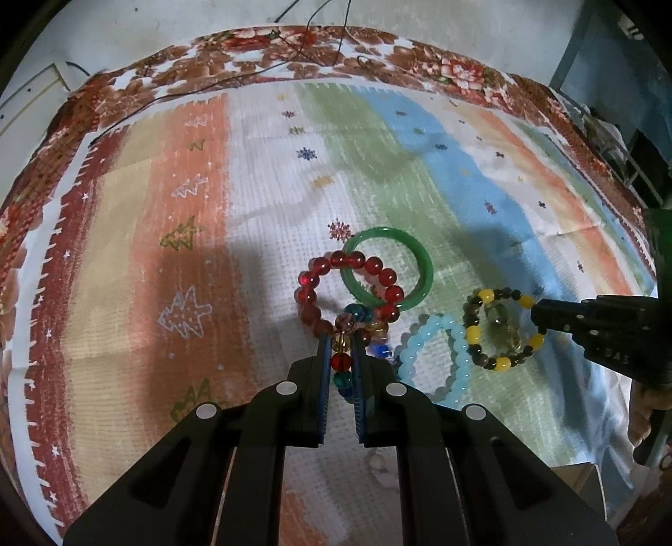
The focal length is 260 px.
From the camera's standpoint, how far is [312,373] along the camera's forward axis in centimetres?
9.0

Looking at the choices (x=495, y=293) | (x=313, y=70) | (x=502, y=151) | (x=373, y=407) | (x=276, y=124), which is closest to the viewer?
(x=373, y=407)

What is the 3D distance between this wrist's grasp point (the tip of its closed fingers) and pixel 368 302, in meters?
0.060

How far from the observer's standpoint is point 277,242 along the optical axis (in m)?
0.196

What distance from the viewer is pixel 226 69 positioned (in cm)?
38.8

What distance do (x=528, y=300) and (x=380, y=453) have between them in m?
0.186

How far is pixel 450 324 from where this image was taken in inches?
7.17

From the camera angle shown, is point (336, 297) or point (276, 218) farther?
point (276, 218)

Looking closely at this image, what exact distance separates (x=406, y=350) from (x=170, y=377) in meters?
0.161

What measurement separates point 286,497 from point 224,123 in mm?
402

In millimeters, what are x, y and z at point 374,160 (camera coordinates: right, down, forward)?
(40, -135, 275)

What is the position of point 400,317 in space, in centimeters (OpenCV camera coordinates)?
(4.4, 2.9, 18.2)

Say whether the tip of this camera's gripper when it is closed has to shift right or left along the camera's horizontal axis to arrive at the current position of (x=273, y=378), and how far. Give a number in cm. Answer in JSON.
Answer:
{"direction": "left", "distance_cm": 4.1}

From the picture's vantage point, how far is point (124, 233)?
0.587 ft

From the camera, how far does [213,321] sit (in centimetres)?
15.7

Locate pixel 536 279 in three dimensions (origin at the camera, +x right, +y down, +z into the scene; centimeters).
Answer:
(21.8, 0.2, 22.6)

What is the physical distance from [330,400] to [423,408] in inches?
3.61

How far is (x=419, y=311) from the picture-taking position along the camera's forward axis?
7.37 inches

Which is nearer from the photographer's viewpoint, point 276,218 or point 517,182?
point 276,218

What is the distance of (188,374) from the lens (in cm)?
13.6

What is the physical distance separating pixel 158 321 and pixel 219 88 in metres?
0.437

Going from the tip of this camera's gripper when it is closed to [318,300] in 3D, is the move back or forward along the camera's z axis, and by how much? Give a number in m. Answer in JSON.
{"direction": "forward", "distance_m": 0.049}

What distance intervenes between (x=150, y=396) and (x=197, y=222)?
14.5 centimetres

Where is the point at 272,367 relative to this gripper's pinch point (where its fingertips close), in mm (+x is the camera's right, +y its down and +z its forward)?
(-42, 21, 20)

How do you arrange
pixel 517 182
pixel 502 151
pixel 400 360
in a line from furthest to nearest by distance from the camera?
pixel 502 151 > pixel 517 182 > pixel 400 360

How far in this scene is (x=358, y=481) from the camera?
11.9 cm

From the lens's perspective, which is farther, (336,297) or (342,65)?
(342,65)
